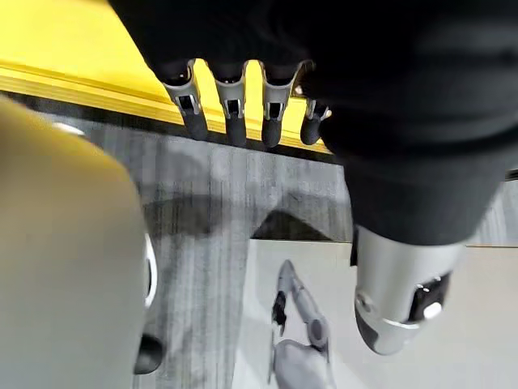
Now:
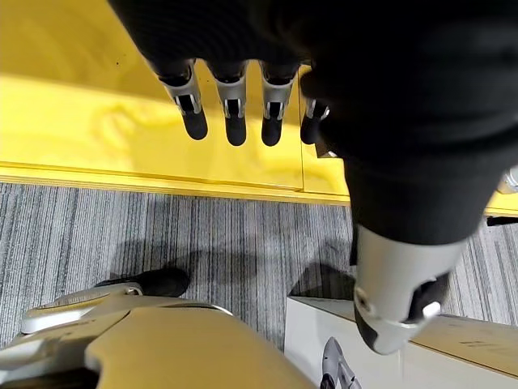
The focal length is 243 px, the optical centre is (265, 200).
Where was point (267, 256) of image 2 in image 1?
[233, 201]
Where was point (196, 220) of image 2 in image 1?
[162, 158]
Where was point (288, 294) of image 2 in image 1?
[251, 237]
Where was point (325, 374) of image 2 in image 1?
[279, 291]
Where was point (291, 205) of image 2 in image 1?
[258, 154]
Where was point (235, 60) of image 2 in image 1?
on the gripper
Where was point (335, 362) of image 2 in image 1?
[288, 279]
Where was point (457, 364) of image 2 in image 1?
hidden
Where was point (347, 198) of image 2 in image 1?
hidden
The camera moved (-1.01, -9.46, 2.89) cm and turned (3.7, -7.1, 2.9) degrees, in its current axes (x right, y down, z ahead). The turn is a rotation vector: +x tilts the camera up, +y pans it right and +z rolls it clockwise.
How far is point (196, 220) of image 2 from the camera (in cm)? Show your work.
Same point in image 1: (162, 158)
Lens distortion: small
With the camera's turn undone = (162, 158) rotated by (-3.7, 7.1, -2.9) degrees = (195, 180)
Parallax in y = 180 − 220 = -40 px
Pixels from centre = 180 − 200 = -20 px
Depth = (focal length × move down − pixels from centre × move ahead) ÷ parallax = (243 × (-9.46) − (-20) × 2.89) ÷ (-40) = (-2298.78 − (-57.8)) ÷ (-40) = -2240.98 ÷ (-40) = 56.0 cm
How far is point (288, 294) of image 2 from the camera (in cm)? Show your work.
Same point in image 1: (251, 237)
Lens distortion: small
With the camera's turn undone = (251, 237) rotated by (-3.7, 7.1, -2.9) degrees = (283, 253)
Parallax in y = 253 − 294 = -41 px
Pixels from centre = 253 − 200 = 53 px
Depth = (focal length × move down − pixels from centre × move ahead) ÷ parallax = (243 × (-9.46) − 53 × 2.89) ÷ (-41) = (-2298.78 − 153.17) ÷ (-41) = -2451.95 ÷ (-41) = 59.8 cm
